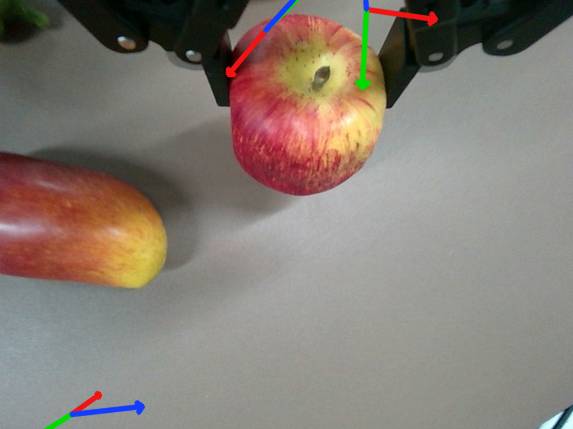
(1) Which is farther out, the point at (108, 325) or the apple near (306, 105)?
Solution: The point at (108, 325).
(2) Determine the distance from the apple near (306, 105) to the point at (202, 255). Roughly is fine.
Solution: ~138 mm.
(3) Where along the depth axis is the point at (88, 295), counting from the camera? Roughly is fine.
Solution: ~218 mm.
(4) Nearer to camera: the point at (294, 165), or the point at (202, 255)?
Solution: The point at (294, 165).
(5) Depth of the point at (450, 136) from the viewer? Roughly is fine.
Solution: ~268 mm.
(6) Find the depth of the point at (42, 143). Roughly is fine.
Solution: ~222 mm.
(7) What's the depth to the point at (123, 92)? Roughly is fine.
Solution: ~231 mm.
